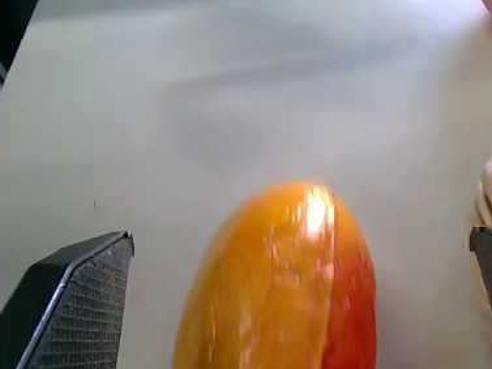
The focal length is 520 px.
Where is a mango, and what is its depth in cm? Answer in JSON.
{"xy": [281, 359], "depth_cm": 11.5}
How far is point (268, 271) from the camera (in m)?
0.129
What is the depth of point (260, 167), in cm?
22.2
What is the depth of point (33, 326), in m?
0.064
